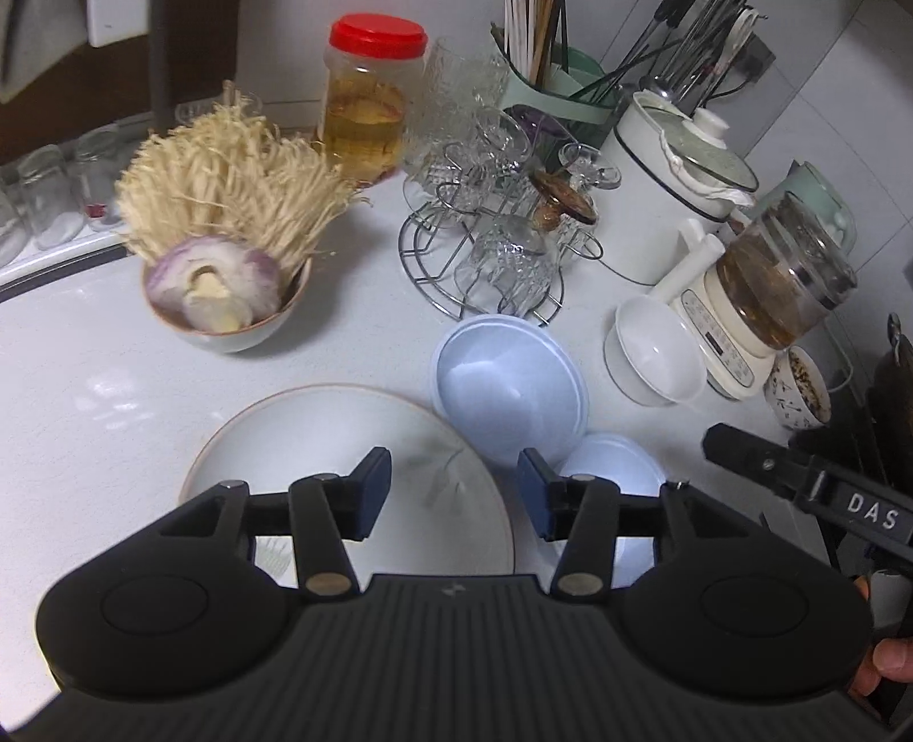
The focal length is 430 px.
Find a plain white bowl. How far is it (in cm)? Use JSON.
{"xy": [505, 384], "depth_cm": 34.7}
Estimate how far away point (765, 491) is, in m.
0.394
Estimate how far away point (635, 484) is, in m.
0.310
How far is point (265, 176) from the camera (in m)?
0.245
